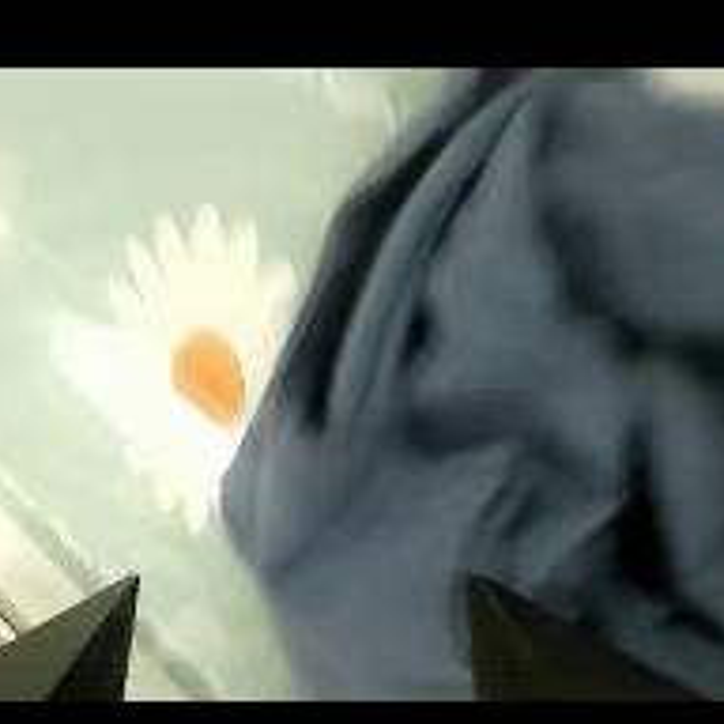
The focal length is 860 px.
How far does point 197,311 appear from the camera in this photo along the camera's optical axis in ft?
1.207

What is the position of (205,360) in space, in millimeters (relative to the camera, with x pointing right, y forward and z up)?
(-67, 370, 1)

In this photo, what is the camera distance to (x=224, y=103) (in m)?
0.343

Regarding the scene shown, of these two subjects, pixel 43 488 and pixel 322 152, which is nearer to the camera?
pixel 322 152

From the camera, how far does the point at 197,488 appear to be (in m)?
0.386

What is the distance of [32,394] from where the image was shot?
444mm

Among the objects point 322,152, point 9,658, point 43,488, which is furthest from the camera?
point 43,488

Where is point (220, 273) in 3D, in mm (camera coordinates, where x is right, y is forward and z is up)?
(-58, 358, 37)

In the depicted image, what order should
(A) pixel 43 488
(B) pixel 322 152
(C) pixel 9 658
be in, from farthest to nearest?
(A) pixel 43 488, (B) pixel 322 152, (C) pixel 9 658

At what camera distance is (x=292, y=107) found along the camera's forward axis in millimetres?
326

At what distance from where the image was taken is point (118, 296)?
394 mm

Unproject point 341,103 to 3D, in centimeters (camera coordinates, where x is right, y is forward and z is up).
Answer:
(-0.8, 31.4, 9.1)

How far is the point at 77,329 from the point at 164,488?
0.089m

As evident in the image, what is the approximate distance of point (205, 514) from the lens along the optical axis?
386mm

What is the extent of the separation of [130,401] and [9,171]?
132 millimetres

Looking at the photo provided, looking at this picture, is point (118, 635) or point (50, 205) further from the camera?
point (50, 205)

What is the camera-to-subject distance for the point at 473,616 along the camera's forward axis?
0.188 m

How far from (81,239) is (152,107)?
75 millimetres

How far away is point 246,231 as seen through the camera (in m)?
0.346

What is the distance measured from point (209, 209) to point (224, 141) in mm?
27

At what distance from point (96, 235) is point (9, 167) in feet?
0.227

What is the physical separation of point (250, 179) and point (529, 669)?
9.30 inches

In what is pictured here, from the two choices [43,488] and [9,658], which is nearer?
[9,658]
